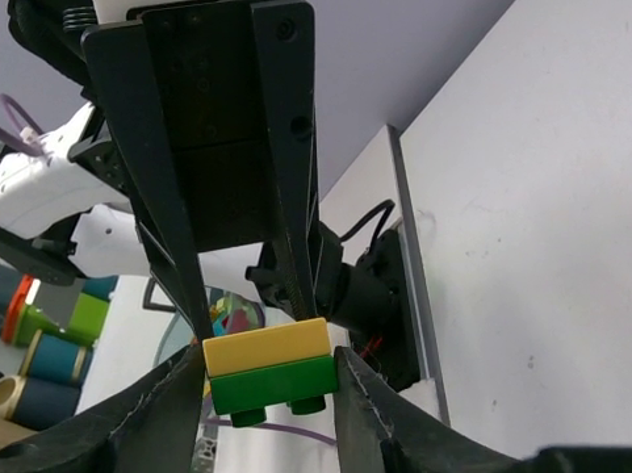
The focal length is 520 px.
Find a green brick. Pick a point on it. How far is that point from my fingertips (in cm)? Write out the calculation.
Where the fingertips would meet: pixel (267, 356), depth ≈ 14.9 cm
Green brick: pixel (298, 380), depth ≈ 13.2 cm
Forward = object depth - fingertip depth = 13.2 - 14.9 = -1.7 cm
Right of the fingertips ≈ 0.9 cm
Down from the fingertips ≈ 0.4 cm
Straight-line distance = sqrt(forward^2 + right^2 + down^2) = sqrt((-1.7)^2 + 0.9^2 + 0.4^2) = 2.0 cm
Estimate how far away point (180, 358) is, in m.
0.130
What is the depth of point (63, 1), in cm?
22.9
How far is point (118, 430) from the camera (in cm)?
8.4
